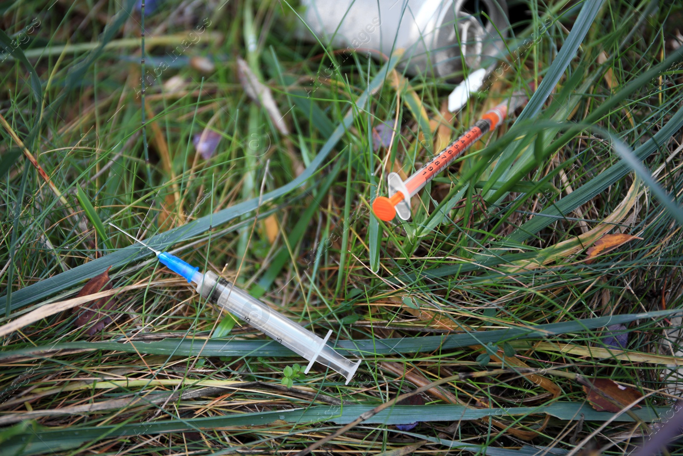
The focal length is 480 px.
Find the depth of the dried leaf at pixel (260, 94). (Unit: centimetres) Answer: About 29 centimetres.
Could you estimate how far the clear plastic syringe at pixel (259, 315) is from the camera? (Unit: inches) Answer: About 9 inches.
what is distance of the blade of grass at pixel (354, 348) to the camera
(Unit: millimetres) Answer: About 220 millimetres.
